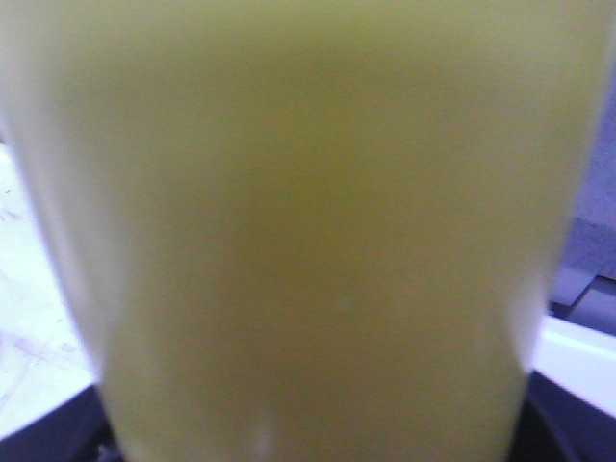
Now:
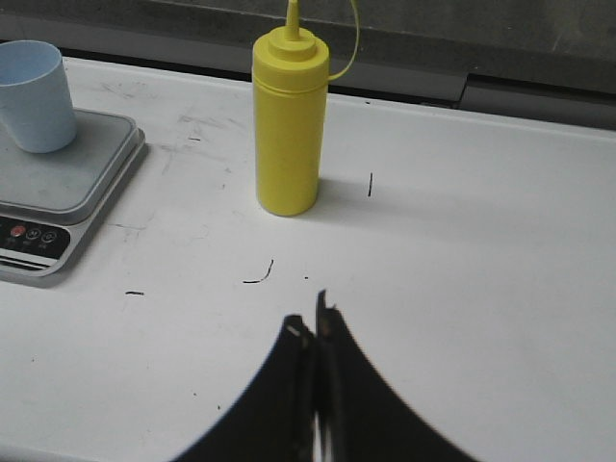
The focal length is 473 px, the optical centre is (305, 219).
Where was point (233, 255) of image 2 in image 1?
out of view
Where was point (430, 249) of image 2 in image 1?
out of view
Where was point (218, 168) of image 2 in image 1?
hidden
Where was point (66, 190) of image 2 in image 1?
out of view
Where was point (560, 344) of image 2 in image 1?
out of view
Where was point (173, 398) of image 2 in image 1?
out of view
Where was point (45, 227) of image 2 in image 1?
out of view
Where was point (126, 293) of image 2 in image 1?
out of view
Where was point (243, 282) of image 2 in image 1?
out of view
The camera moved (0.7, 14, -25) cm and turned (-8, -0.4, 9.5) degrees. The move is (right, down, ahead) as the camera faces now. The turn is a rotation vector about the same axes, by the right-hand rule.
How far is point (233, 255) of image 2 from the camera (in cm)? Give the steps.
Match in image 1: out of view, so can't triangulate
Depth by eye ~ 43.9 cm
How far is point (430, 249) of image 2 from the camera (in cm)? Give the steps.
Match in image 1: out of view, so can't triangulate
Depth by eye ~ 45.7 cm
